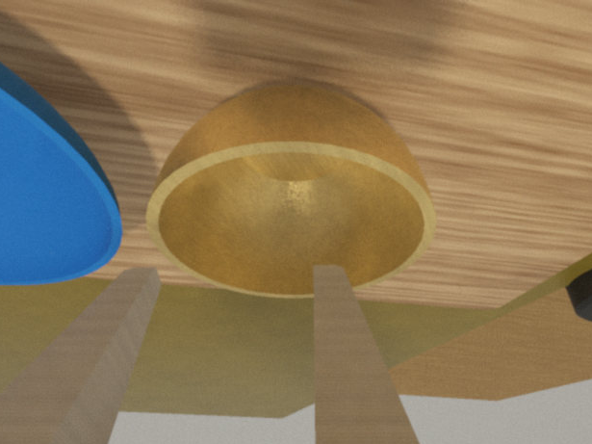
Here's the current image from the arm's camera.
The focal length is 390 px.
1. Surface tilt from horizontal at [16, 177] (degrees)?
34°
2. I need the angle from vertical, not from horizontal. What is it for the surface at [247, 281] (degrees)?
2°
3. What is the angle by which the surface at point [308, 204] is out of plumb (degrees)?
37°
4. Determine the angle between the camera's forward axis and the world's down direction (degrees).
56°
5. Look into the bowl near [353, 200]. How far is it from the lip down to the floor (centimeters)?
5.1 cm
